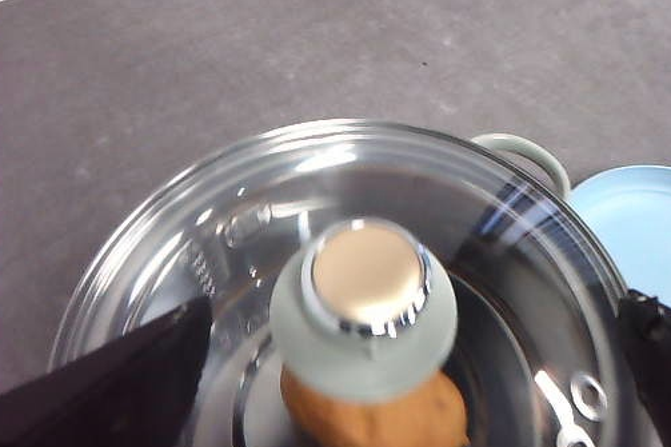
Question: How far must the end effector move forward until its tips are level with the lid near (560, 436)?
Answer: Close to 10.0 centimeters.

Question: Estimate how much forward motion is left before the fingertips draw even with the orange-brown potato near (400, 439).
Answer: 10.1 centimeters ahead.

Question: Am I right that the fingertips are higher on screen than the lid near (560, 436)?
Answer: Yes.

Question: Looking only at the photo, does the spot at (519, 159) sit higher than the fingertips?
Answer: Yes.

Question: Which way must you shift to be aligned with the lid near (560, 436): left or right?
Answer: Right.

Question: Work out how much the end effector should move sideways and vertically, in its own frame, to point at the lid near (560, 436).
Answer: The gripper should go 6.4 centimeters right and 12.6 centimeters down.

